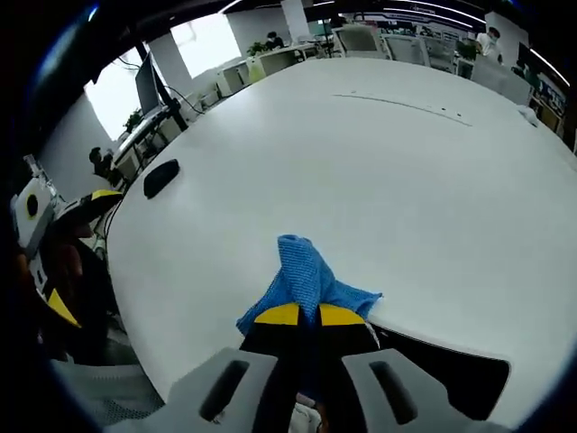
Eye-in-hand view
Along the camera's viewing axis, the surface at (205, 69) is 290.2 centimetres out.
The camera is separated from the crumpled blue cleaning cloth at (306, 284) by 9.8 centimetres.
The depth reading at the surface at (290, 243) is 10.9 centimetres.
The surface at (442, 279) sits 11.4 centimetres from the camera.
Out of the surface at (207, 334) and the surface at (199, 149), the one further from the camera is the surface at (199, 149).
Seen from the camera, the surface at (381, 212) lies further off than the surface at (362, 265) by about 2.3 centimetres.
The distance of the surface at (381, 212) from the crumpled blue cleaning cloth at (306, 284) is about 10.7 centimetres.
